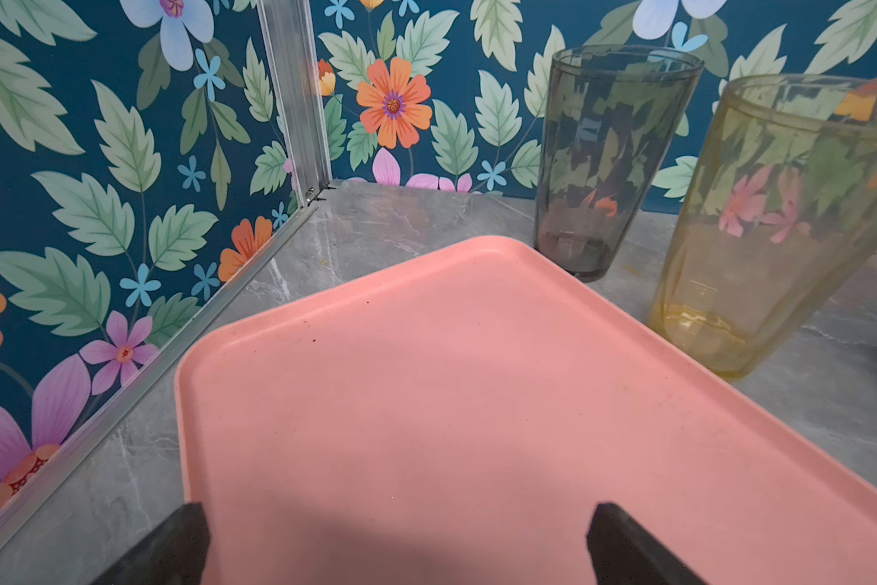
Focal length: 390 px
The left-right offset of the tray seen at (414, 421) with respect to the end effector is 1 centimeter right.
Only counting the approach direction, the tray seen at (414, 421) is forward of the fingertip plane by 11 centimeters.
